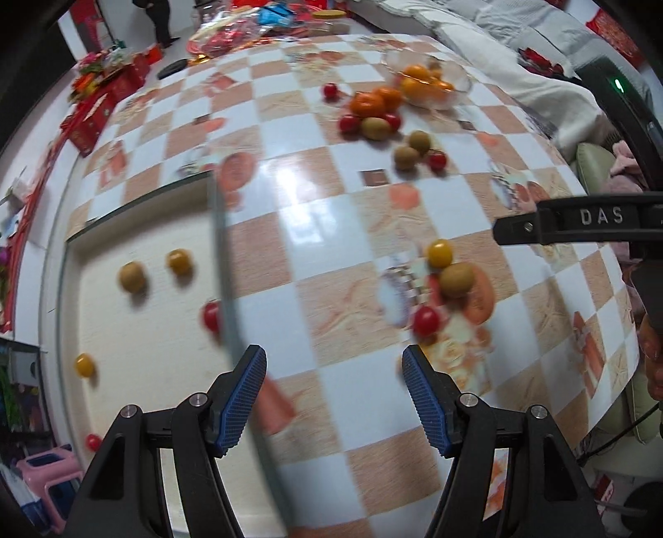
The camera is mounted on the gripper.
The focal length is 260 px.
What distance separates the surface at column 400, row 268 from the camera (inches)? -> 7.6 in
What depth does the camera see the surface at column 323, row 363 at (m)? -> 0.172 m
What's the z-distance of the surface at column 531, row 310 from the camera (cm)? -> 18.2 cm
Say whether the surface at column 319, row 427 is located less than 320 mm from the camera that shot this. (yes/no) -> yes
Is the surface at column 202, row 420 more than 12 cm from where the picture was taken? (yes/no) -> no
